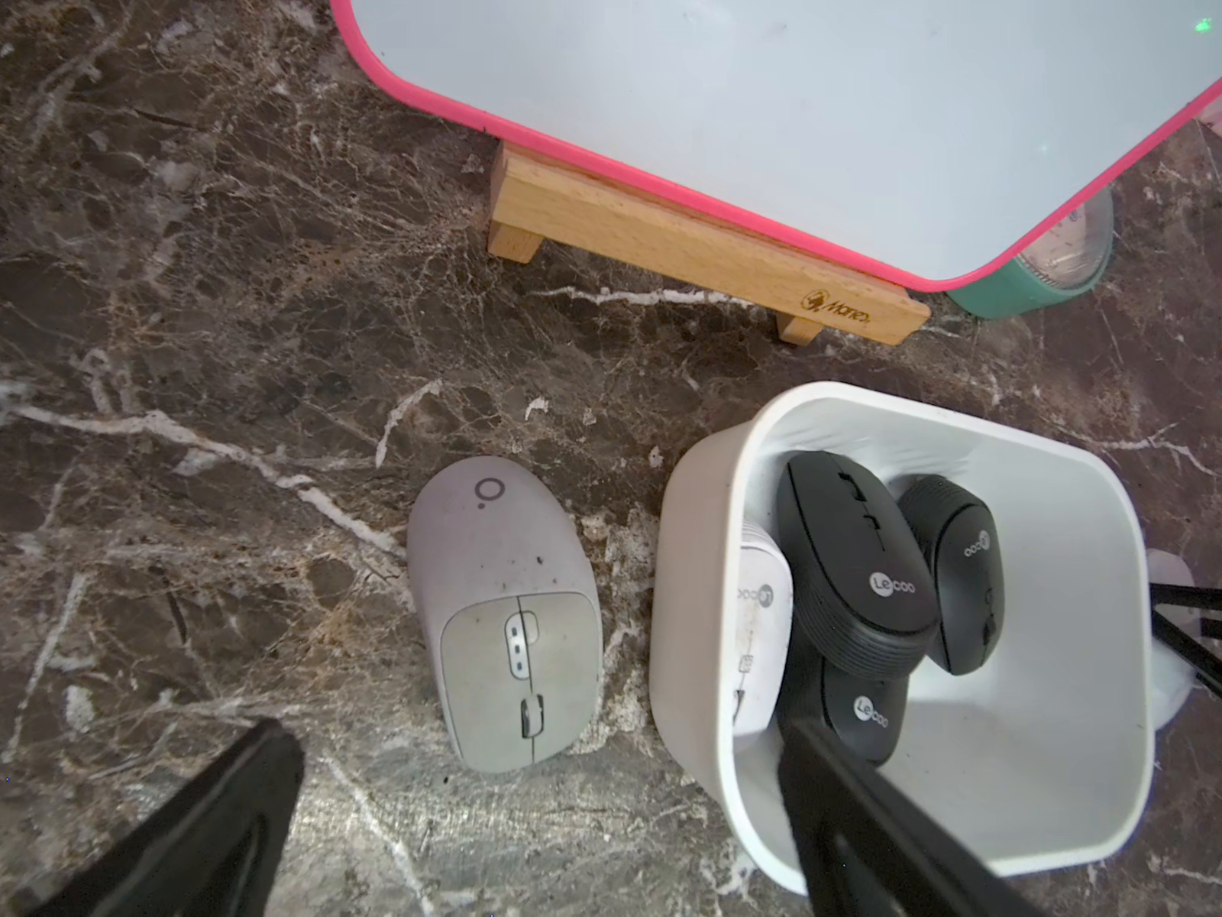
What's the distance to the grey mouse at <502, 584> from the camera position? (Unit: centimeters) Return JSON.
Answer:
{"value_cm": 17.1}
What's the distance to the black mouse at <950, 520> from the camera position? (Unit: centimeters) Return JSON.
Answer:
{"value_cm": 25.5}
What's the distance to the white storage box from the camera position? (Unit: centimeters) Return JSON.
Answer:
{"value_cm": 26.6}
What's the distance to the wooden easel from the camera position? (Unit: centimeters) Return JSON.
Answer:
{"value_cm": 16.7}
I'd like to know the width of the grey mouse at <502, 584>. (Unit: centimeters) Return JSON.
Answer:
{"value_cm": 6.0}
